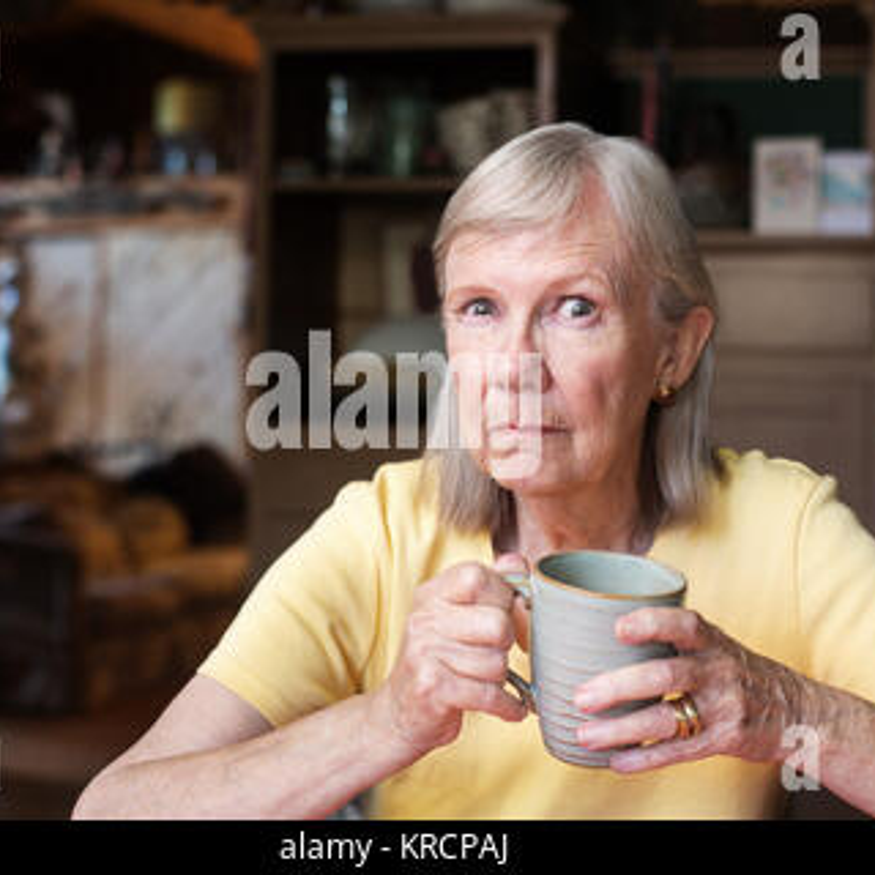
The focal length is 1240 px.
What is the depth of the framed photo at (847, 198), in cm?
266.0
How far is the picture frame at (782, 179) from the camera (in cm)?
266.0
